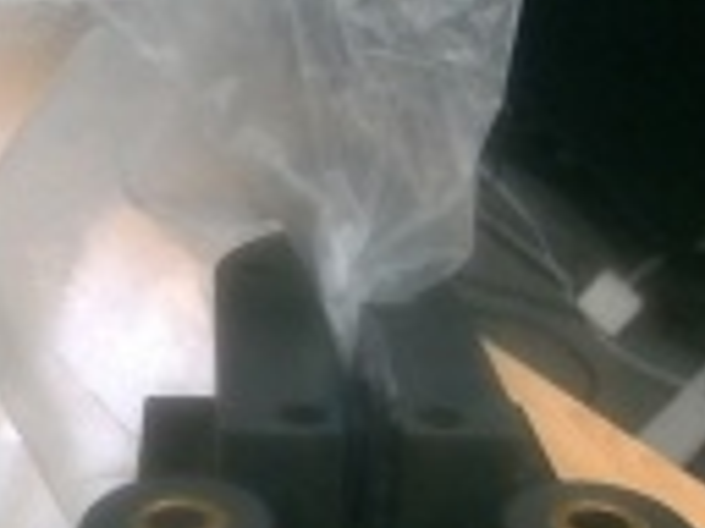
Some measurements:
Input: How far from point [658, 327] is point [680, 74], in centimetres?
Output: 35.3
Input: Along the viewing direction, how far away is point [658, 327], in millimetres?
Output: 1733
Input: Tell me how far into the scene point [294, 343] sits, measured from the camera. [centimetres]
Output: 9.4
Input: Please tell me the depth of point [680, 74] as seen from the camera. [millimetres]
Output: 1724
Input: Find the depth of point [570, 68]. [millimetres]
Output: 1893
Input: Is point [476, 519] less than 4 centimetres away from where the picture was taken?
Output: no
